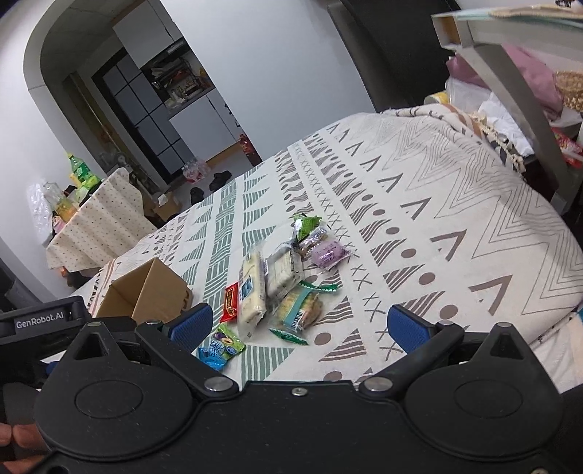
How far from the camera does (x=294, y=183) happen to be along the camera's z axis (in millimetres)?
551

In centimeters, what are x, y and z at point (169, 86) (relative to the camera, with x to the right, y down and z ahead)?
(-148.9, -177.1, 250.7)

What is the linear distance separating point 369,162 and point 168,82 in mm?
3075

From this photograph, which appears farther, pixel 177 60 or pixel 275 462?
pixel 177 60

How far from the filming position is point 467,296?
20.5 centimetres

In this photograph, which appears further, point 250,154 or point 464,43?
point 250,154

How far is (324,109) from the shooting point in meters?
1.503

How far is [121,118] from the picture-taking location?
2.625 meters

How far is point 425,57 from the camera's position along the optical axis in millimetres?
520

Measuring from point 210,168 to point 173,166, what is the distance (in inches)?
34.62

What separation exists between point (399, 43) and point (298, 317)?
0.668m

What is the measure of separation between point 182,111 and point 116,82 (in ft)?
3.983

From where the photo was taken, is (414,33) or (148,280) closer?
(148,280)

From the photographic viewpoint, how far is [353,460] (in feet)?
0.115

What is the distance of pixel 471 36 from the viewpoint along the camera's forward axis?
166mm

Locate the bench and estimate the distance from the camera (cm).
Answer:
(456, 204), 28.6 cm

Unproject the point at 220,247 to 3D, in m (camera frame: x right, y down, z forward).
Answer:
(-0.154, 0.015, 0.520)

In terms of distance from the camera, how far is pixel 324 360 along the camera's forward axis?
0.803ft
